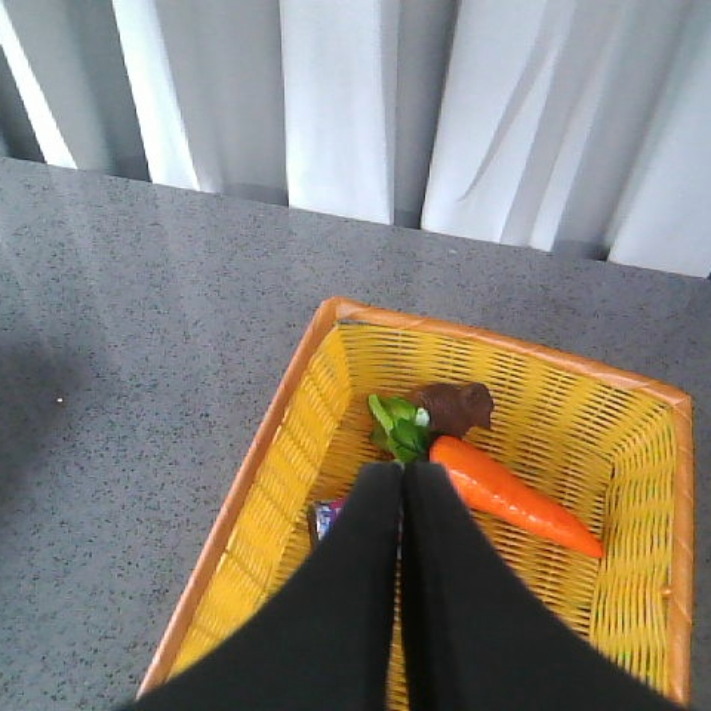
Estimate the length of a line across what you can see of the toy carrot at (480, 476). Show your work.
Actual size ≈ 19.3 cm
Edge pixels: (367, 402), (601, 556)
Size in pixels = sqrt((601 - 367)^2 + (556 - 402)^2) = 280 px
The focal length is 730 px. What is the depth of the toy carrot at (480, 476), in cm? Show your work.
Depth = focal length * actual size / size in pixels = 730 * 19.3 / 280 = 50.3 cm
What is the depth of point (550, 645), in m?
0.06
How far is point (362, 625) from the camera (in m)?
0.07
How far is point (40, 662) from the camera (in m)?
0.45
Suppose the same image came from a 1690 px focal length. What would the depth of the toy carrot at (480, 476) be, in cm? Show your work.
Depth = focal length * actual size / size in pixels = 1690 * 19.3 / 280 = 116.5 cm
